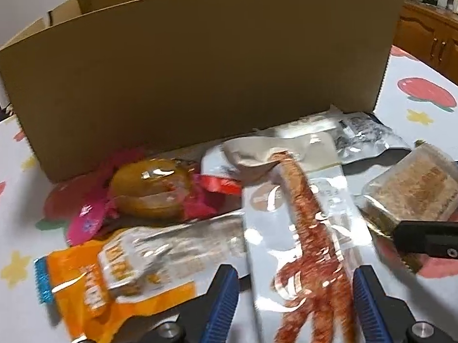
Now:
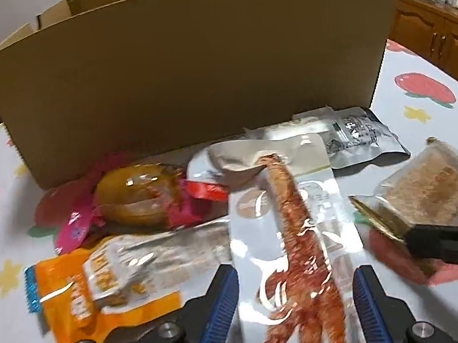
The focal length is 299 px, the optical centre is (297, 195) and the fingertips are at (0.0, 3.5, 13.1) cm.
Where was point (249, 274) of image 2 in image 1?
[264, 264]
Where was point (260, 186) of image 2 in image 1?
[273, 180]
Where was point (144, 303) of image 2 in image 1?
[158, 293]
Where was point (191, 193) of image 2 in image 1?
[205, 187]
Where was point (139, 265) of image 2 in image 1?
[155, 255]
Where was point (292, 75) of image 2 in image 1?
[300, 77]
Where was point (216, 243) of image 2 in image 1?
[231, 235]
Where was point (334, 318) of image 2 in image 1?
[346, 305]
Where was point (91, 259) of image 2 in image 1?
[105, 249]
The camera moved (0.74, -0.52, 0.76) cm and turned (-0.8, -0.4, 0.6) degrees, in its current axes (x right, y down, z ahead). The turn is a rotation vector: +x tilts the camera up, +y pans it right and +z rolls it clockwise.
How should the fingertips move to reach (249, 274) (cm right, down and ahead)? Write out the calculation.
In image 1: (264, 264)
Lens distortion: small
With the camera's turn undone = (264, 264) rotated by (0.8, 0.4, -0.6) degrees = (267, 260)
Parallax in x = 267 − 249 = 18 px
Pixels from centre = 267 − 297 = -30 px
Depth = (focal length × move right − pixels from centre × move ahead) / parallax = (299 × 0.74 − (-30) × 0.76) / 18 = (221.26 − (-22.8)) / 18 = 244.06 / 18 = 13.6 cm
Right of the camera ≈ -2.3 cm
Down from the camera ≈ 3.8 cm
Offset = (right, down, depth) − fingertips = (-2.3, 3.8, 13.6) − (0.0, 3.5, 13.1) = (-2.3, 0.3, 0.5) cm
Would closing now pinch that exact spot? maybe
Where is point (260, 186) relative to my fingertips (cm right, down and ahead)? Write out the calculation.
In image 1: (273, 180)
Lens distortion: small
With the camera's turn undone = (273, 180) rotated by (0.8, 0.4, -0.6) degrees = (275, 176)
Parallax in x = 275 − 260 = 15 px
Pixels from centre = 275 − 297 = -22 px
Depth = (focal length × move right − pixels from centre × move ahead) / parallax = (299 × 0.74 − (-22) × 0.76) / 15 = (221.26 − (-16.72)) / 15 = 237.98 / 15 = 15.9 cm
Right of the camera = (x − centre x) × depth / focal length = (260 − 297) × 15.9 / 299 = -2.0 cm
Down from the camera = (y − centre y) × depth / focal length = (186 − 195) × 15.9 / 299 = -0.5 cm
Offset = (right, down, depth) − fingertips = (-2.0, -0.5, 15.9) − (0.0, 3.5, 13.1) = (-2.0, -4.0, 2.8) cm
Would closing now pinch that exact spot? no
